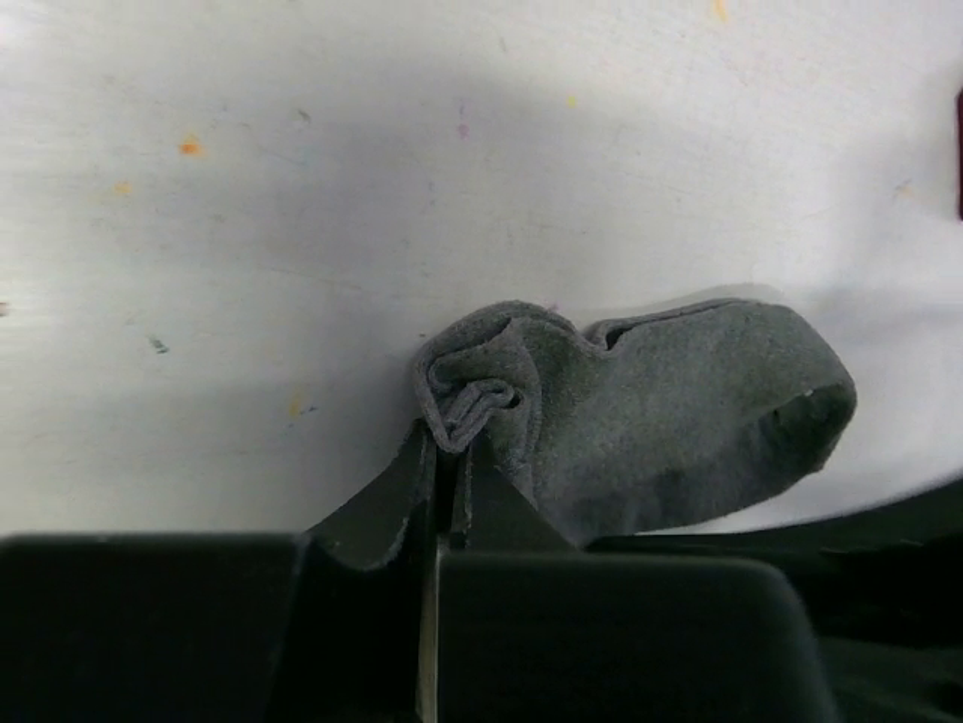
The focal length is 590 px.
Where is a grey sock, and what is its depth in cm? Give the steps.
Location: (677, 417)
Edge pixels: (634, 319), (636, 533)
Apparent size = √((636 − 634)² + (533 − 319)²) = 214 px
Physical size ≈ 7.1 cm
Distance from the camera = focal length × physical size / apparent size = 590 × 7.1 / 214 = 19.6 cm
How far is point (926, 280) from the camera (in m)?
0.286
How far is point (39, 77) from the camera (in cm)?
9.5
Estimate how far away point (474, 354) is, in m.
0.148
